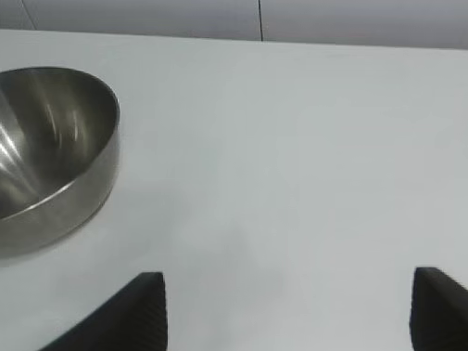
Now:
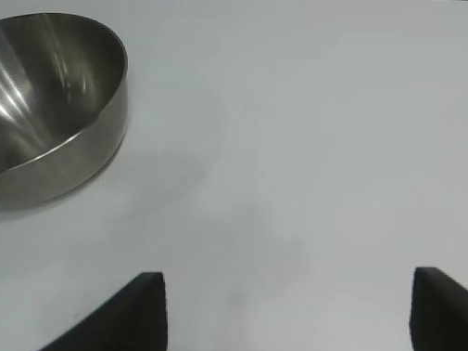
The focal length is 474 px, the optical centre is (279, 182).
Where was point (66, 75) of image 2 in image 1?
[58, 124]
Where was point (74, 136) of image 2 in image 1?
[68, 185]
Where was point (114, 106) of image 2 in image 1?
[106, 154]
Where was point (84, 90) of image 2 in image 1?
[76, 138]
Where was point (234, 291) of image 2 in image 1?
[224, 332]
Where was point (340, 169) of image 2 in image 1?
[324, 209]
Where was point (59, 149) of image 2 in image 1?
[54, 197]
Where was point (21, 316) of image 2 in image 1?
out of view
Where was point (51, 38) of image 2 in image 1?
[44, 89]
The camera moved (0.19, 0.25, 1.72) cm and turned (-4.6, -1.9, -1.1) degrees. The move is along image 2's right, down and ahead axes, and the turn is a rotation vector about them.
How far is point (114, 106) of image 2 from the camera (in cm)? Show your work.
Same point in image 1: (106, 154)
Lens distortion: small
Without the rotation = (106, 154) rotated by (4.6, 1.9, 1.1) degrees = (123, 113)
Parallax in x = 123 - 114 = 9 px, too small to triangulate
Depth ~ 37.1 cm
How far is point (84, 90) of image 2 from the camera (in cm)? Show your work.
Same point in image 1: (76, 138)
Lens distortion: small
Without the rotation = (76, 138) rotated by (4.6, 1.9, 1.1) degrees = (93, 96)
Parallax in x = 93 - 84 = 9 px, too small to triangulate
Depth ~ 47.9 cm
